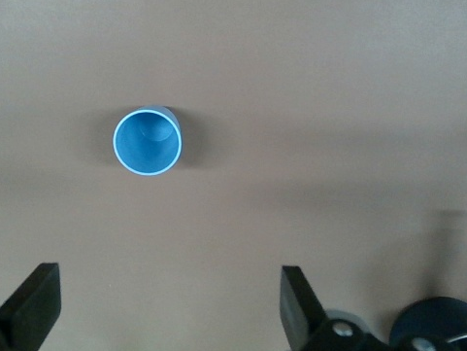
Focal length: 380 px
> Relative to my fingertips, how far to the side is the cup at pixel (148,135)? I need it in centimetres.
It comes to 5.7 cm left.
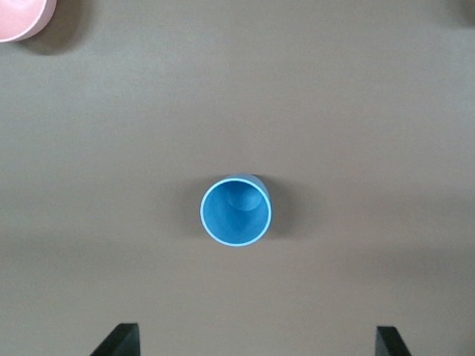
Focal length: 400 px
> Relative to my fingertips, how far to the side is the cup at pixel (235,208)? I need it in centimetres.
It comes to 5.6 cm left.
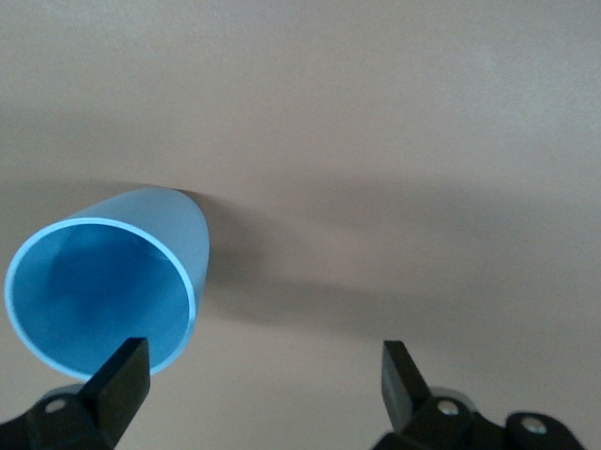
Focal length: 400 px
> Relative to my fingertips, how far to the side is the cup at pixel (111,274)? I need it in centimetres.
It comes to 9.7 cm left.
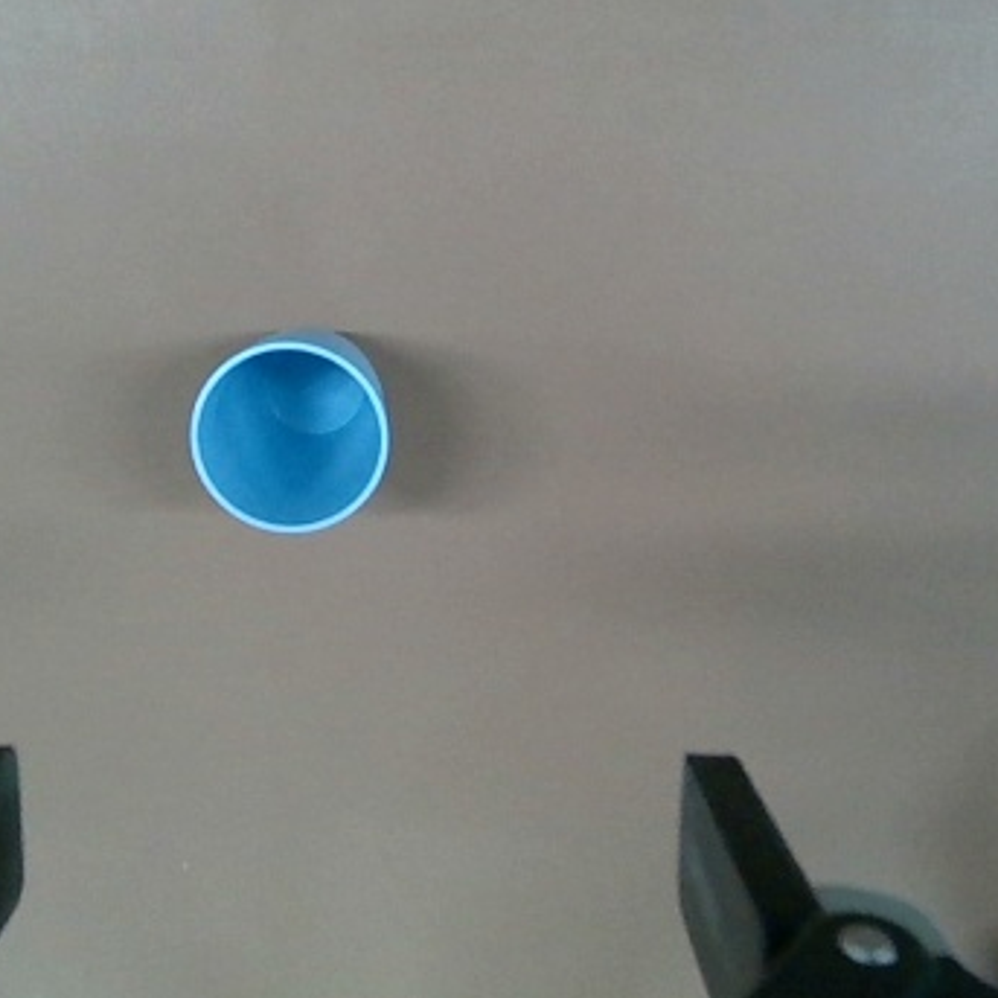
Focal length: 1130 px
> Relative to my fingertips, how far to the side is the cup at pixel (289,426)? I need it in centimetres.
It comes to 5.6 cm left.
